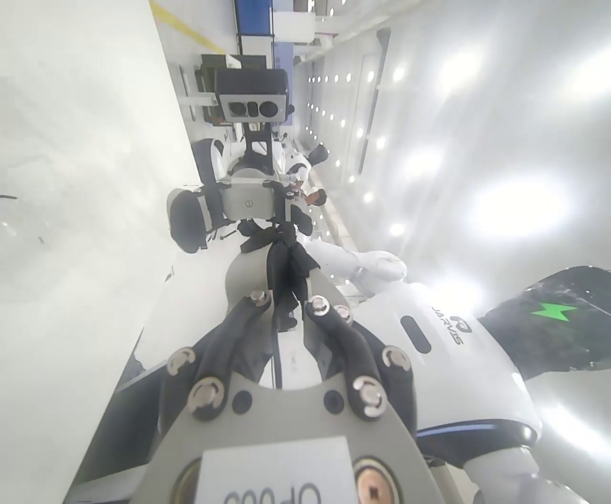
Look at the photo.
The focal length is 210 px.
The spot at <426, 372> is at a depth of 33.6 centimetres.
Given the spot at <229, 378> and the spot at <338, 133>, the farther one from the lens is the spot at <338, 133>.
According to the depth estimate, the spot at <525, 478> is 28.1 centimetres from the camera.
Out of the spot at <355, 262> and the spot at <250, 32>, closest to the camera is the spot at <355, 262>.
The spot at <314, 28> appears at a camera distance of 519.4 centimetres.
